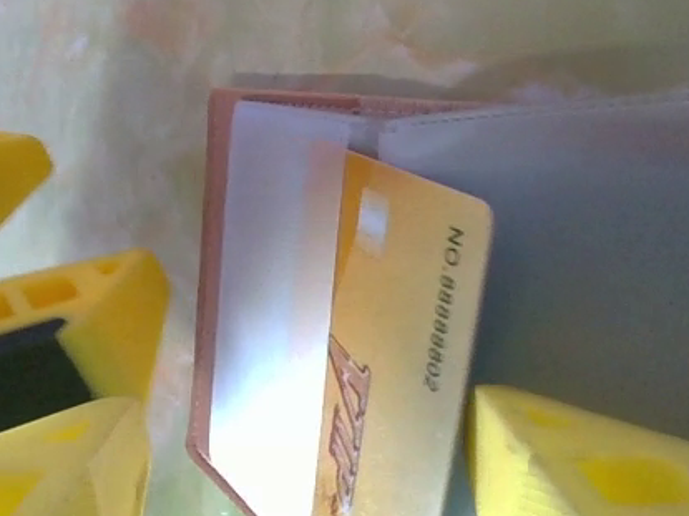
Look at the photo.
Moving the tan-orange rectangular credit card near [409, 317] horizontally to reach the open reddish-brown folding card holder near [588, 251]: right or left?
right
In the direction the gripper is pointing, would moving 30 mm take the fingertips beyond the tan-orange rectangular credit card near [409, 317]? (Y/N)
Y
